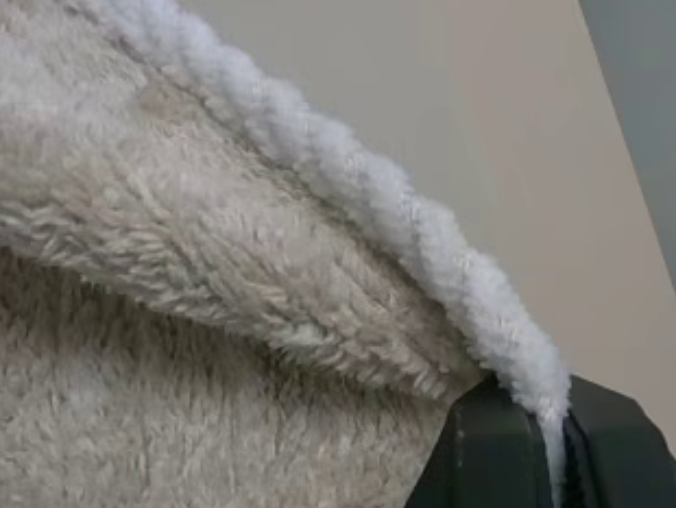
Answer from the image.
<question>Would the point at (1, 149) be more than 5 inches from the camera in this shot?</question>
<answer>no</answer>
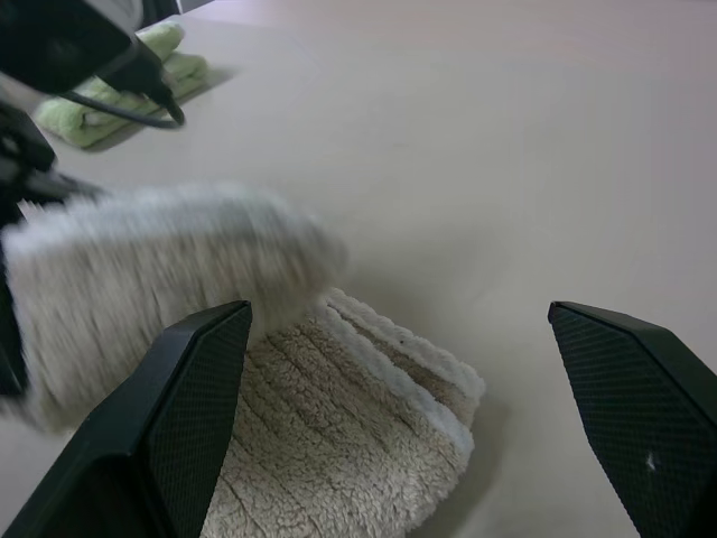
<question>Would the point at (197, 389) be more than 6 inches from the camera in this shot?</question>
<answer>no</answer>
